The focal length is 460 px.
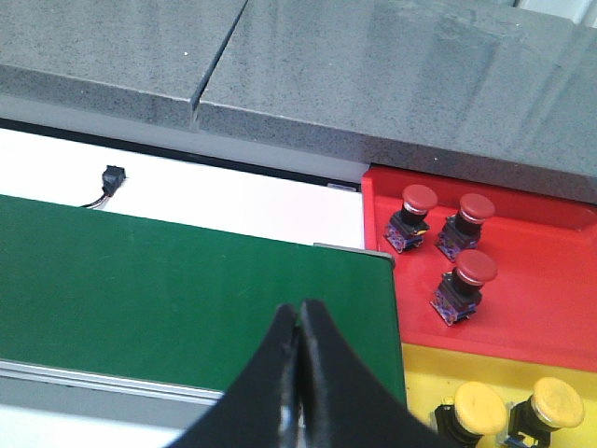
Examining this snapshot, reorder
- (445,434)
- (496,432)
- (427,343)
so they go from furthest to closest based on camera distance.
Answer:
(427,343)
(445,434)
(496,432)

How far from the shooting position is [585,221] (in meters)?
0.600

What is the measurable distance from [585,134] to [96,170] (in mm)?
630

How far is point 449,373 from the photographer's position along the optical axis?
424mm

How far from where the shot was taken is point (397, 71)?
66.9 centimetres

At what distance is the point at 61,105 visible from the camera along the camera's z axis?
1.787ft

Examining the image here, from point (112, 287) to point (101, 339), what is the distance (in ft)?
0.149

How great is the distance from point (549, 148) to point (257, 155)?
1.193ft

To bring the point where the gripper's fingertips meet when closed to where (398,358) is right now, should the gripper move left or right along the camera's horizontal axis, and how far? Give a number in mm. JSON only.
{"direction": "right", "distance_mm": 77}

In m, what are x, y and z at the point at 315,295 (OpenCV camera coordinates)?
(0.017, 0.069, 0.386)

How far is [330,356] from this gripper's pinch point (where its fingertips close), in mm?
32

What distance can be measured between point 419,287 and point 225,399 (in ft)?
1.485

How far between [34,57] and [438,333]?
0.538m

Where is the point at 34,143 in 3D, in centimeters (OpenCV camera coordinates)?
(-32.2, -8.6, 57.0)

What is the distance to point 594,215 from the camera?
592 mm

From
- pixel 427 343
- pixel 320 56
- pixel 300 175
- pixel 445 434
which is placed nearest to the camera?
pixel 445 434

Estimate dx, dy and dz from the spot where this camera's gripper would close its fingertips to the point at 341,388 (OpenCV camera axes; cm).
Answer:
(0.5, -0.3, -4.1)

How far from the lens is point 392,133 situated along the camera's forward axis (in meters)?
0.542

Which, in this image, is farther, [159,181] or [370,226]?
[159,181]

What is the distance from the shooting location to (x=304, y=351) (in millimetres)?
89

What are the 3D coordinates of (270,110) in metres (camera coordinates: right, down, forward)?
(-0.029, -0.119, 0.535)

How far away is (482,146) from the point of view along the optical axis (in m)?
0.554

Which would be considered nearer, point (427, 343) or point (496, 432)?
point (496, 432)

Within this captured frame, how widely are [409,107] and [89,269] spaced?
1.396 ft

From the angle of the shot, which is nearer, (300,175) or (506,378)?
(506,378)

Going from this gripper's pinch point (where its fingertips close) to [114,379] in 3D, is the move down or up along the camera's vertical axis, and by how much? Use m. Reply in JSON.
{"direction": "down", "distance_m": 0.080}

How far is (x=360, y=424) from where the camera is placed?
0.213 ft
